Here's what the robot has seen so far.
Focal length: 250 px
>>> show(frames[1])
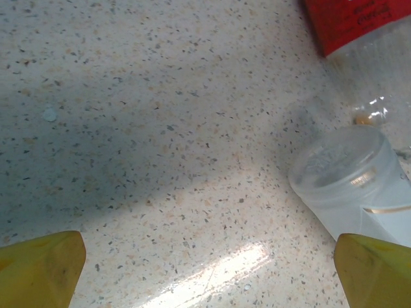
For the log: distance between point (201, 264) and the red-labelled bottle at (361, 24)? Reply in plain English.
The distance of point (201, 264) from the red-labelled bottle at (361, 24) is about 8.0 inches.

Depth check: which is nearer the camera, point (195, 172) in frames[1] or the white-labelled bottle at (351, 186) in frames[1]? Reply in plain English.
Between point (195, 172) in frames[1] and the white-labelled bottle at (351, 186) in frames[1], the one that comes first in depth is the white-labelled bottle at (351, 186) in frames[1].

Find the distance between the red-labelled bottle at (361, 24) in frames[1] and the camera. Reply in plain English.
The photo places the red-labelled bottle at (361, 24) in frames[1] at a depth of 7.1 inches.

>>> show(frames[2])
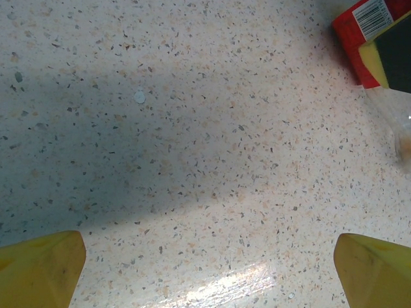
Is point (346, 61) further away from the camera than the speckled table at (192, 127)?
Yes

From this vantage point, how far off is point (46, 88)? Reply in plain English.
Measured from the camera, point (46, 88) is 5.4 inches away.

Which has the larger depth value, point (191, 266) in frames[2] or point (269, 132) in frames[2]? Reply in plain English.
Between point (191, 266) in frames[2] and point (269, 132) in frames[2], the greater distance from the camera belongs to point (269, 132) in frames[2].

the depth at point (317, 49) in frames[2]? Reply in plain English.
The distance from the camera to point (317, 49) in frames[2] comes out to 8.5 inches.

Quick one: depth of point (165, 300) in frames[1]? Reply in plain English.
The range from the camera to point (165, 300) in frames[1] is 6.3 inches.

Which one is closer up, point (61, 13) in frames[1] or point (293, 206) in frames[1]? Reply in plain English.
The nearer to the camera, of point (61, 13) in frames[1] and point (293, 206) in frames[1], is point (61, 13) in frames[1].

